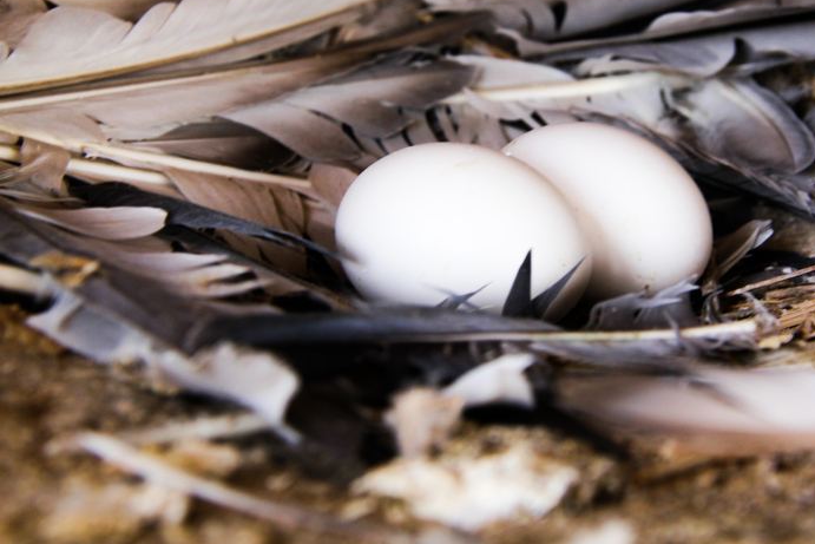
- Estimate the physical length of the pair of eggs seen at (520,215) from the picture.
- Approximately 0.054 meters.
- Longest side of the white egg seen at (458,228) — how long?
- Somewhere around 0.036 meters.
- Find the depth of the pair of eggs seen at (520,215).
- Maybe 0.207 meters.
